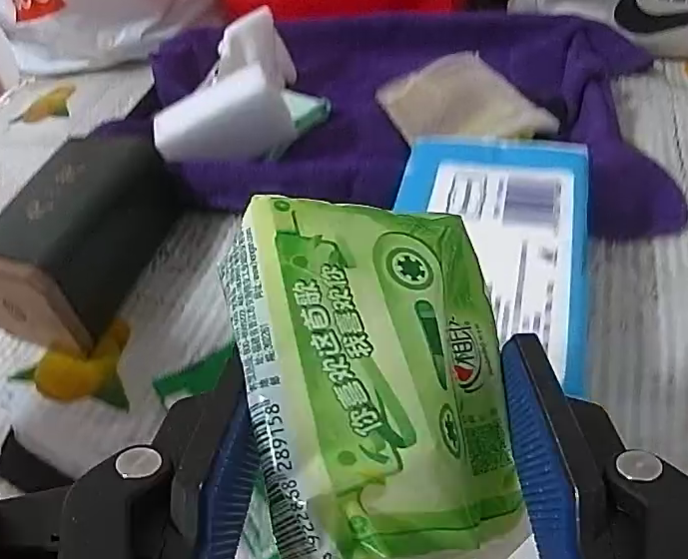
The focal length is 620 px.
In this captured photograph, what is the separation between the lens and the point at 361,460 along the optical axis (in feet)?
0.302

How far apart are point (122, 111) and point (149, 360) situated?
293 mm

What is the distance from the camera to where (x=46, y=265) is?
287 mm

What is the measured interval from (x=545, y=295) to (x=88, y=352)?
240 mm

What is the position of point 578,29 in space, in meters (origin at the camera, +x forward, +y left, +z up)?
(0.409, -0.176, 0.184)

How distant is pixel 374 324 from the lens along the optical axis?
4.12 inches

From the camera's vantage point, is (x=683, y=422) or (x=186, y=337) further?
(x=186, y=337)

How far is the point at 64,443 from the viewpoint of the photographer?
0.283 meters

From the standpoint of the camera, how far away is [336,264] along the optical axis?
0.109 meters

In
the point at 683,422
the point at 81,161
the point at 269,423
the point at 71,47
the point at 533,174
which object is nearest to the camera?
the point at 269,423

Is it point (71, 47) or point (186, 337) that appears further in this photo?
point (71, 47)

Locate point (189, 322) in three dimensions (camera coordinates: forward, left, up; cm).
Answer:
(33.0, 8.4, -2.5)

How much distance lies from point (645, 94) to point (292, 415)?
1.378 ft

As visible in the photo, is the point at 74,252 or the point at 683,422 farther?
the point at 74,252

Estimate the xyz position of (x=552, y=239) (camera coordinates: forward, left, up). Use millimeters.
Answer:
(245, -86, 16)

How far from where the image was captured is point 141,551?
6.8cm

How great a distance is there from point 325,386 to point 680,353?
0.750ft

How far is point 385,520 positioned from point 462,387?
0.094ft

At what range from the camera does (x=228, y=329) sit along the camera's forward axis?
32.3 centimetres

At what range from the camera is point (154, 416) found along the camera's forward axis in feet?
0.952

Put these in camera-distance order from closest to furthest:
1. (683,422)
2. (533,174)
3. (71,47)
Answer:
(683,422) → (533,174) → (71,47)

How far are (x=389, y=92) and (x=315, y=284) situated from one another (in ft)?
1.041

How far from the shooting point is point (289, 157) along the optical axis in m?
0.409
